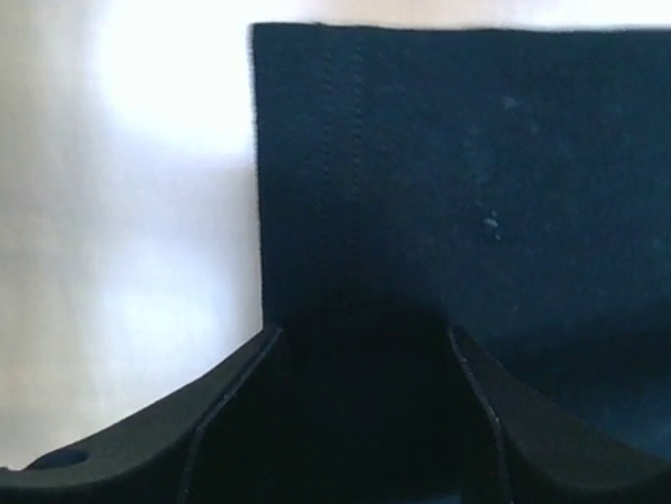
With the gripper as reference, the black t-shirt at (595,174) sits to the right.
From the viewpoint of this photo, the black t-shirt at (595,174) is 14.5cm away.
